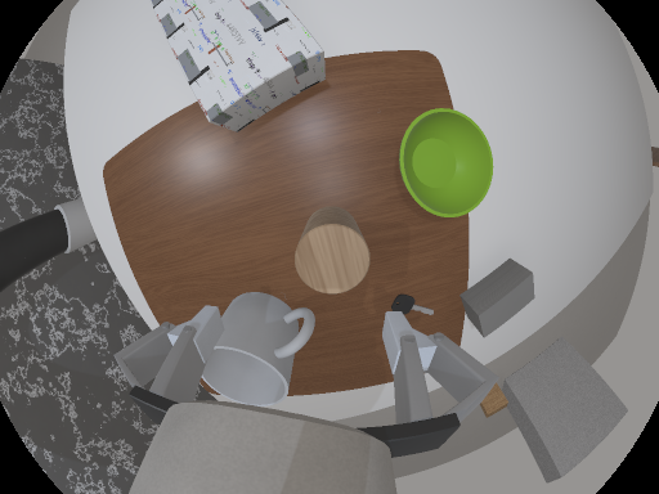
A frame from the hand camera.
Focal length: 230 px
i need the depth for the block at column 498, row 296
Measure in centimetres. No need to be exact. Answer in JSON.
=> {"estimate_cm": 20}
i need the depth for the mug at column 259, row 338
Measure in centimetres. No need to be exact. Answer in JSON.
=> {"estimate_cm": 17}
i need the depth for the key at column 408, row 305
Measure in centimetres. No need to be exact. Answer in JSON.
=> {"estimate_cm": 24}
i need the depth for the box at column 241, row 55
Measure in centimetres. No need to be exact. Answer in JSON.
=> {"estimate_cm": 11}
i need the depth for the bowl at column 445, row 162
Measure in centimetres. No need to be exact. Answer in JSON.
=> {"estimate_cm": 19}
i need the depth for the surface at column 565, row 151
Measure in centimetres. No need to be exact. Answer in JSON.
=> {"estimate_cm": 17}
What's the camera depth reading for the cylinder at column 332, row 252 (centimetres)? No need to be exact. Answer in JSON.
=> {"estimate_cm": 14}
farther from camera: the surface at column 411, row 245 than the surface at column 278, row 18? Answer in JSON.
=> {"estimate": true}
